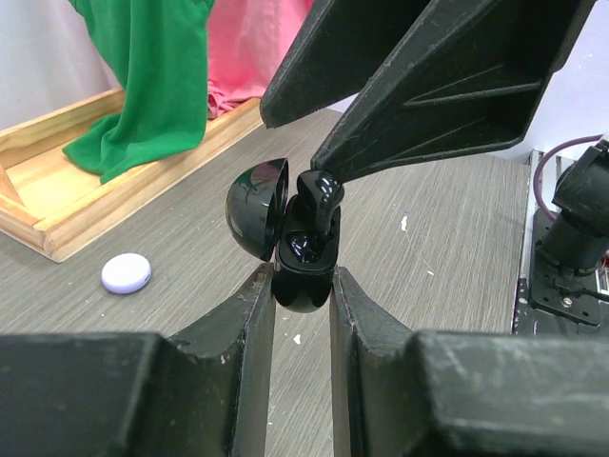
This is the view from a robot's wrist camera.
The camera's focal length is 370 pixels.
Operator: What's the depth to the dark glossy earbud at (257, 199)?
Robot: around 0.114 metres
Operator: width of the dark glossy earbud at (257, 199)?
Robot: around 0.019 metres
